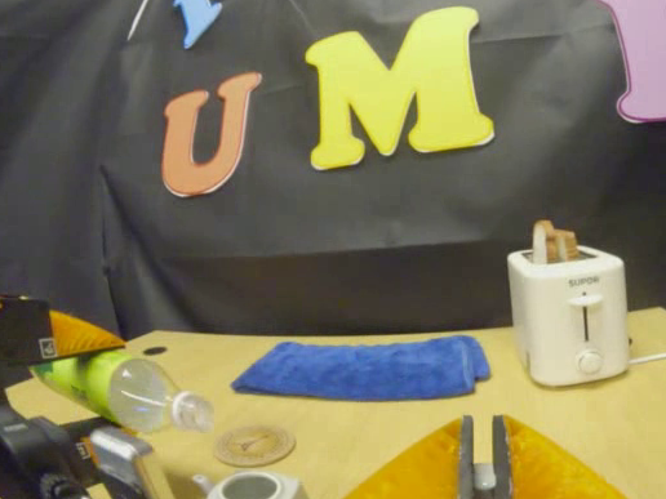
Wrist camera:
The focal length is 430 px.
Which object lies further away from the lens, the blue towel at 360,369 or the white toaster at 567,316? The blue towel.
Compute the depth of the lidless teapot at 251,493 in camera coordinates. 245 millimeters.
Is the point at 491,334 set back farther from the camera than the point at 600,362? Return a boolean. True
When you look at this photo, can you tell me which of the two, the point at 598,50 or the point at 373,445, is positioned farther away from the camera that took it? The point at 598,50.
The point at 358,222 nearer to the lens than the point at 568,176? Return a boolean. False
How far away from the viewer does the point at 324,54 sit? 793 millimeters.
